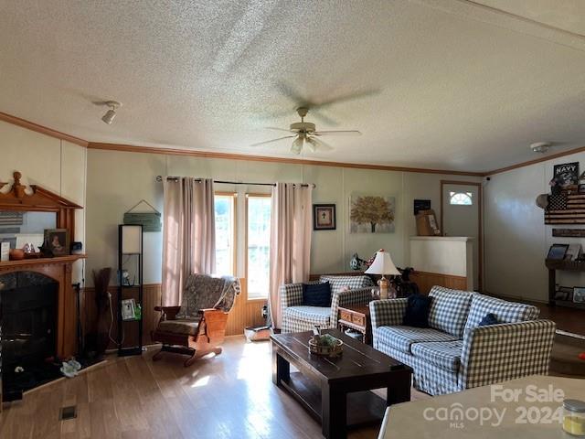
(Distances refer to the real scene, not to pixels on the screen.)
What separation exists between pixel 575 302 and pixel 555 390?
5627 millimetres

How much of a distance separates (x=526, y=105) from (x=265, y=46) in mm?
2682

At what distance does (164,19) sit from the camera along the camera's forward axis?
2139 millimetres

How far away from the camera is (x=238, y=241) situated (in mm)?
5551

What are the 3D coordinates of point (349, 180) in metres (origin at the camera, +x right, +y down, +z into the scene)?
(0.91, -0.62, 6.32)

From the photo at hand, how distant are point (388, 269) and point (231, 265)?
7.19ft

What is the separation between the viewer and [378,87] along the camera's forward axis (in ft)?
10.4

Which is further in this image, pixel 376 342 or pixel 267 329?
pixel 267 329

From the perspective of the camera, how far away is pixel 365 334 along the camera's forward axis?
4.40 meters

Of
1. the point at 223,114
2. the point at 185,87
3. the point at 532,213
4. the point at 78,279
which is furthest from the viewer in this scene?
the point at 532,213

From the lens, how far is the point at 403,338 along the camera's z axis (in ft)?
12.4

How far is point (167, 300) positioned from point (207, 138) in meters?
2.08

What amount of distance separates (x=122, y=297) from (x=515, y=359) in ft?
13.7

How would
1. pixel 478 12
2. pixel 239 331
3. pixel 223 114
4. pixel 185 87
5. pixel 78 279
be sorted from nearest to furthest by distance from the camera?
pixel 478 12 → pixel 185 87 → pixel 223 114 → pixel 78 279 → pixel 239 331

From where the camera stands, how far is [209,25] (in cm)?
220

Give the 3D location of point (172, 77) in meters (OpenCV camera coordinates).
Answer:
(-0.87, -1.03, 2.88)

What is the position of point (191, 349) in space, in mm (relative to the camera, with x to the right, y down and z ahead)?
(-1157, 1492, 4547)

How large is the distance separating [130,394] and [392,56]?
3533mm

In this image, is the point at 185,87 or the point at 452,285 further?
the point at 452,285

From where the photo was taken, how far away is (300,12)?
2104 millimetres

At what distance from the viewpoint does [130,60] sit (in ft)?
8.56

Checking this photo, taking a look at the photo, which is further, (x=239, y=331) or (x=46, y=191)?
(x=239, y=331)

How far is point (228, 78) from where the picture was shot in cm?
292
